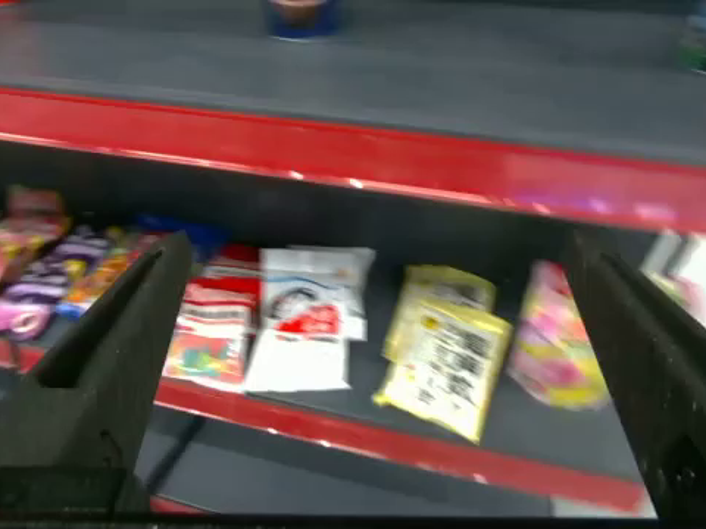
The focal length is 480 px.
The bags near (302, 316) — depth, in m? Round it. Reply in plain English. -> The bags near (302, 316) is at a depth of 0.68 m.
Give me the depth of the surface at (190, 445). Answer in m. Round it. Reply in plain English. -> The camera sees the surface at (190, 445) at a depth of 1.00 m.
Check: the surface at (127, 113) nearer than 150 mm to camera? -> No
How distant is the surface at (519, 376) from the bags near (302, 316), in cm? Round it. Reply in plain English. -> The distance from the bags near (302, 316) to the surface at (519, 376) is 30 cm.
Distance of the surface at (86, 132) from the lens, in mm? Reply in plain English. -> The z-distance from the camera to the surface at (86, 132) is 368 mm.
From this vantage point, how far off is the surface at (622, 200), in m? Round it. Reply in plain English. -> Relative to the camera, the surface at (622, 200) sits at a depth of 0.31 m.
